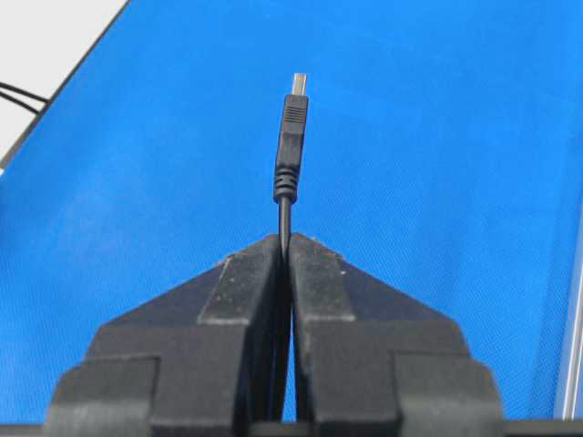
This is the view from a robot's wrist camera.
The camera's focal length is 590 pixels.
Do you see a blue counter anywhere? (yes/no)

Yes.

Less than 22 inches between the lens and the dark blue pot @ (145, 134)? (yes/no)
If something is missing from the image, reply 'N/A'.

N/A

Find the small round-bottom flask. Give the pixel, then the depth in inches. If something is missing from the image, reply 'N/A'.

N/A

